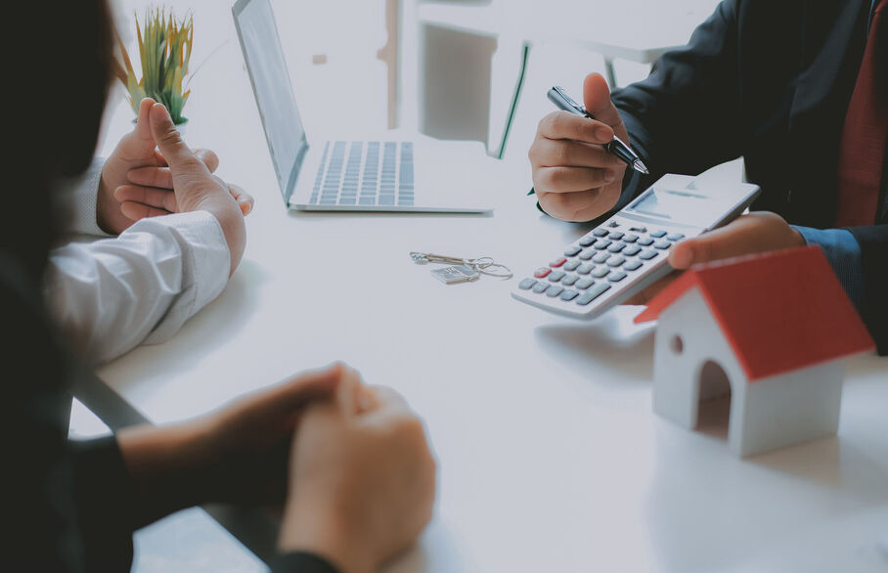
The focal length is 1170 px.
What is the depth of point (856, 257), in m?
0.78
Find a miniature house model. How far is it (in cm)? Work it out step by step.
Pixel: (757, 346)
Edges: (655, 354), (870, 338)
Span in the image = √((870 - 655)² + (354 - 338)²) = 216 px
True span ≈ 12.1 cm
Distance from the camera = focal length · true span / span in the image = 1170 · 12.1 / 216 = 65.5 cm
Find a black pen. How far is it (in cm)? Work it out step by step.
Pixel: (613, 143)
Edges: (551, 89), (648, 173)
Span in the image = √((648 - 551)² + (173 - 89)²) = 128 px
True span ≈ 10.0 cm
Distance from the camera = focal length · true span / span in the image = 1170 · 10.0 / 128 = 91.4 cm
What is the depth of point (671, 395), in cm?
69.2
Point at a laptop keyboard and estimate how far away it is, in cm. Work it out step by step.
Pixel: (365, 174)
Edges: (315, 179), (413, 170)
Span in the image = √((413 - 315)² + (179 - 170)²) = 98 px
True span ≈ 9.3 cm
Distance from the camera = focal length · true span / span in the image = 1170 · 9.3 / 98 = 111.0 cm
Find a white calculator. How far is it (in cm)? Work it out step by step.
Pixel: (631, 246)
Edges: (529, 303), (750, 184)
Span in the image = √((750 - 529)² + (303 - 184)²) = 251 px
True span ≈ 17.7 cm
Distance from the camera = focal length · true span / span in the image = 1170 · 17.7 / 251 = 82.5 cm
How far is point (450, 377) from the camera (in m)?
0.74
